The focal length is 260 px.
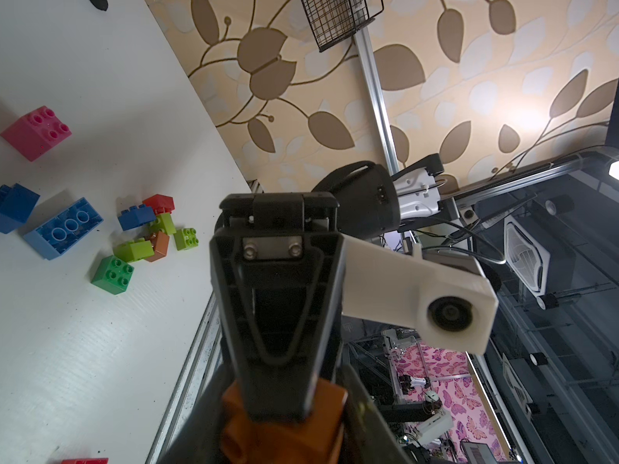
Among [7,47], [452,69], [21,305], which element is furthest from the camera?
[452,69]

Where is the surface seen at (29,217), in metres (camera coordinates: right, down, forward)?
(-0.283, -0.014, 0.234)

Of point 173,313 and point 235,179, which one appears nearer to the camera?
point 173,313

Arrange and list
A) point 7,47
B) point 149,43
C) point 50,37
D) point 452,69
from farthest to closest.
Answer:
point 452,69, point 149,43, point 50,37, point 7,47

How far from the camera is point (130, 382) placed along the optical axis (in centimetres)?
28.7

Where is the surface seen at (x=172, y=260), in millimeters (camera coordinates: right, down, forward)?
(-222, 43, 398)

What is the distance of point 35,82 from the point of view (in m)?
0.271

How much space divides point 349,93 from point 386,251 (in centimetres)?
65.7

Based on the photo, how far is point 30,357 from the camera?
0.688 ft

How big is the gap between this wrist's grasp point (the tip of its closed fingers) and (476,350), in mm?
104

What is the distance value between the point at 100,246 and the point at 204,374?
0.237m

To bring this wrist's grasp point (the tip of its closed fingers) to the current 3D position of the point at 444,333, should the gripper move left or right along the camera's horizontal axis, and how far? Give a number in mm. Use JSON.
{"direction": "right", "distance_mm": 79}

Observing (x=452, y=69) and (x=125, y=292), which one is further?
(x=452, y=69)

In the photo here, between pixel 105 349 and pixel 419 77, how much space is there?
804 mm

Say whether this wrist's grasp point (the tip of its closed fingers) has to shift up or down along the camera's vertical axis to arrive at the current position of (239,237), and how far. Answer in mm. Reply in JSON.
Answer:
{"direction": "up", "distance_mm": 48}

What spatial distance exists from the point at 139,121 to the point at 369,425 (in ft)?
1.662

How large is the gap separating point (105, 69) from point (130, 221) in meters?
0.242

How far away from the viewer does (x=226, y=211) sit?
5.30 inches

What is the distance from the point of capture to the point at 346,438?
0.077 m

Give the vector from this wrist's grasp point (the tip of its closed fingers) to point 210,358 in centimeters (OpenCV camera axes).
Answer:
(-15.8, 14.8, 32.5)

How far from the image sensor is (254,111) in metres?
0.722

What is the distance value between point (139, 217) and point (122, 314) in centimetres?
11.6

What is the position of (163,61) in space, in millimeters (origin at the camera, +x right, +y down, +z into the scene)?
(-312, -340, 521)

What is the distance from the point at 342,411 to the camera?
76 mm

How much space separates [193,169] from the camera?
0.518 m

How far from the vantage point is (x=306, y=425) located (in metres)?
0.067

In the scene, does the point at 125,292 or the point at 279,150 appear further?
the point at 279,150
